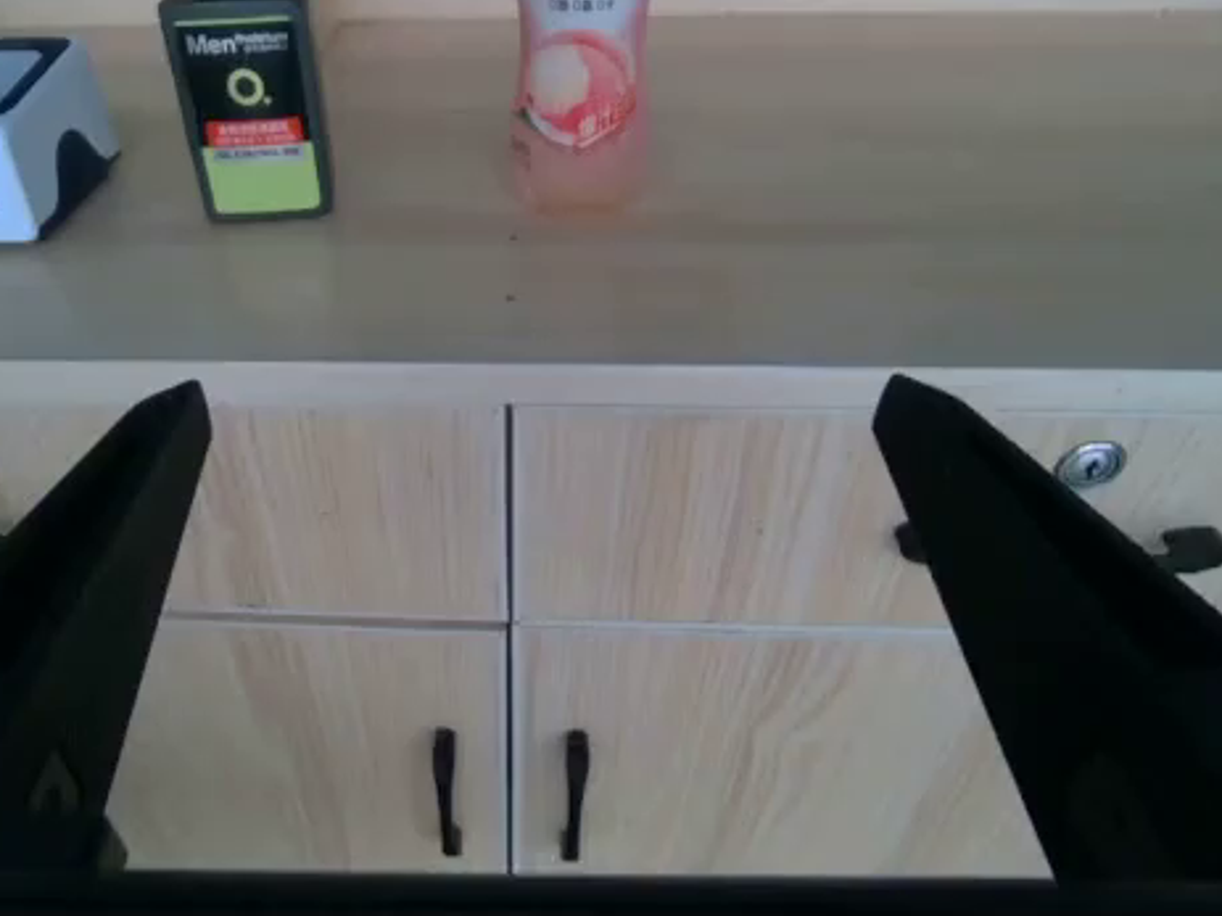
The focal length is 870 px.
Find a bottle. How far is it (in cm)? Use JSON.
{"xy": [579, 112], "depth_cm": 35.8}
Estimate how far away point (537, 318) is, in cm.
34.6
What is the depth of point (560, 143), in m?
0.372
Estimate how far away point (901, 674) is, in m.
0.431
